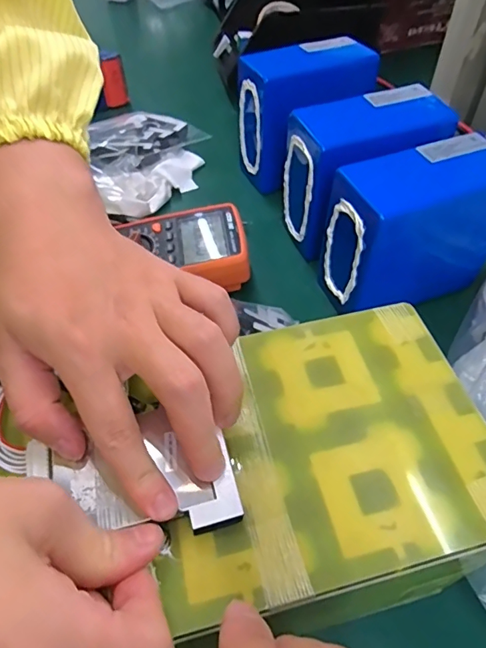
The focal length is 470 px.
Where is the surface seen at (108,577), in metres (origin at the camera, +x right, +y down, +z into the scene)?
(-0.052, 0.098, 0.182)

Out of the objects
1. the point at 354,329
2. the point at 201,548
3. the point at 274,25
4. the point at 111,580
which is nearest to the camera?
the point at 111,580

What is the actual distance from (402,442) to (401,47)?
845 millimetres

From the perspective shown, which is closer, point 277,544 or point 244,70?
point 277,544

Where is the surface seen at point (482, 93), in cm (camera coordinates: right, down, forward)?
(25.1, -24.1, 49.2)

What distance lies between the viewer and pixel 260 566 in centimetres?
20.6

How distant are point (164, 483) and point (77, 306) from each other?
0.088 meters

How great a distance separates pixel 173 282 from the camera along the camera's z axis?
0.769 feet

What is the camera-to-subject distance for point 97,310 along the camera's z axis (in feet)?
0.687

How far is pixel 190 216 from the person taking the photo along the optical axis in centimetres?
50.0

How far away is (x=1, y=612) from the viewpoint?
12.8cm

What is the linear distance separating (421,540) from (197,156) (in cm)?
55.4

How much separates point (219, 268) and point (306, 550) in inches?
11.63

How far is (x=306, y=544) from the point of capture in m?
0.212

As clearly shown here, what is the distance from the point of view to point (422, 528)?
0.701 feet

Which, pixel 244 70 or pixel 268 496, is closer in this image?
pixel 268 496

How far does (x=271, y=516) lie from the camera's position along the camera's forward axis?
0.720 ft

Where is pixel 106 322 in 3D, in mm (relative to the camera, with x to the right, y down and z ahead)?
(-60, 0, 208)

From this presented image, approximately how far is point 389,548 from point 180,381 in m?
0.120

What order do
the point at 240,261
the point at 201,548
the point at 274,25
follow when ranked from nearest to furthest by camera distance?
the point at 201,548, the point at 240,261, the point at 274,25

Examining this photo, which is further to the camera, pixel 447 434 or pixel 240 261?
pixel 240 261

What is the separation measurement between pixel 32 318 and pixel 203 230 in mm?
294

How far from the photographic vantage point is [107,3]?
3.673ft
